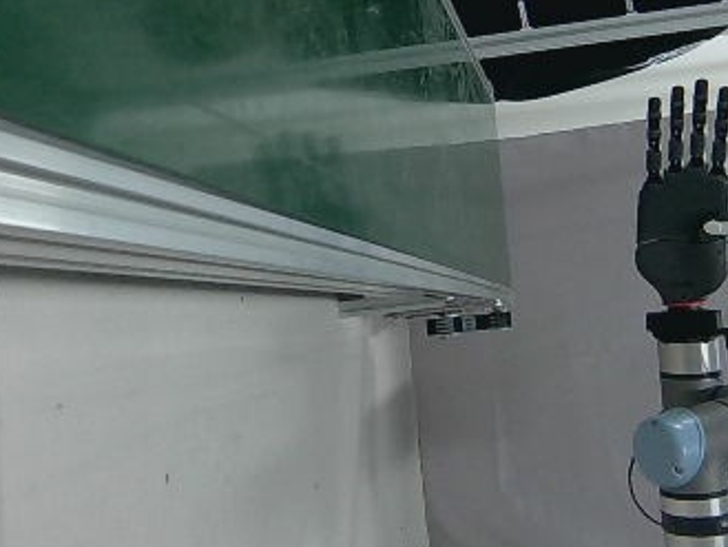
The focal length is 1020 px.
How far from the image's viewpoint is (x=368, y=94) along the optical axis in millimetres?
540

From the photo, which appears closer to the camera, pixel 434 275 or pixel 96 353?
pixel 96 353

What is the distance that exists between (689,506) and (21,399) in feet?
2.566

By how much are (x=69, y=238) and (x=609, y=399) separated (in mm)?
1459

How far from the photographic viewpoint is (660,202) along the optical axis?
1.194 metres

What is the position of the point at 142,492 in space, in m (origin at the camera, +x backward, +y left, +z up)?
(-0.696, 0.147, -0.145)

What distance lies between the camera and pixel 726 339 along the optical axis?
3.907ft

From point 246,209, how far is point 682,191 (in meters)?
0.945

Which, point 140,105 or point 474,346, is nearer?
point 140,105

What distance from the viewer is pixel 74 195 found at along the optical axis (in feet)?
0.723

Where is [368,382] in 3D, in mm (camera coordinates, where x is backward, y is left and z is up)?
(-1346, -6, -140)

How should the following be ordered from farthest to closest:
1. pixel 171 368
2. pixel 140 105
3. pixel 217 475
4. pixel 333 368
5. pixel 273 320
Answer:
pixel 333 368, pixel 273 320, pixel 217 475, pixel 171 368, pixel 140 105

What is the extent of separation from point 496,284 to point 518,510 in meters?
0.578

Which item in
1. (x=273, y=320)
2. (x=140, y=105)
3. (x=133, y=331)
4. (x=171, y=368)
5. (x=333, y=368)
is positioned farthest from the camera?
(x=333, y=368)

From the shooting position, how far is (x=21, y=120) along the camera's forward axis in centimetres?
19.6

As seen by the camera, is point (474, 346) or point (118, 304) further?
point (474, 346)

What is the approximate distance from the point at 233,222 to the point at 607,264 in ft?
4.434

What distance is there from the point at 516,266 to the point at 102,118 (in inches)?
56.33

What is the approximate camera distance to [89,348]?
2.099 ft

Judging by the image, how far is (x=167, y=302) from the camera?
75.6 centimetres

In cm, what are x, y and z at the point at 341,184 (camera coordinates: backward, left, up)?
(-45.9, 1.0, 4.0)

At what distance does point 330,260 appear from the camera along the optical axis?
42.6cm

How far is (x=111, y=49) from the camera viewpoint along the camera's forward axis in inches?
9.27
